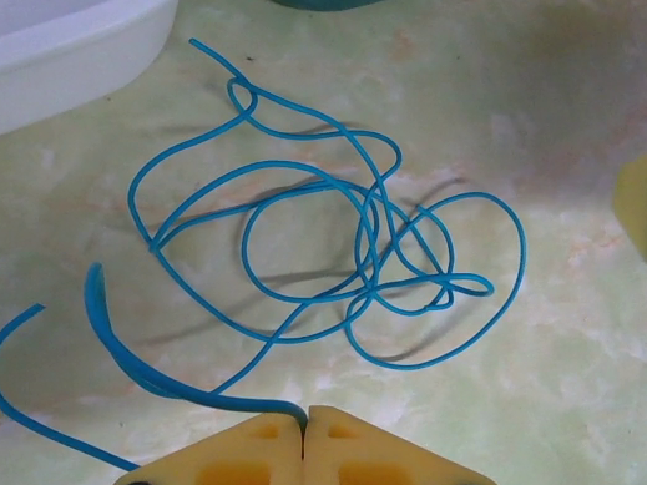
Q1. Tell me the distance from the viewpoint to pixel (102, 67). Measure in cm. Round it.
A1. 13

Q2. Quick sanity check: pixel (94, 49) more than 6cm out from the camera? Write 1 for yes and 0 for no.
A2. 1

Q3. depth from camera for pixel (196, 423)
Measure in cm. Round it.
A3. 16

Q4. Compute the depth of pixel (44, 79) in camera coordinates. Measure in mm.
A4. 114

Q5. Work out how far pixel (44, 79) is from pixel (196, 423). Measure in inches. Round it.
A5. 4

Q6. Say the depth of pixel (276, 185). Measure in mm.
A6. 177

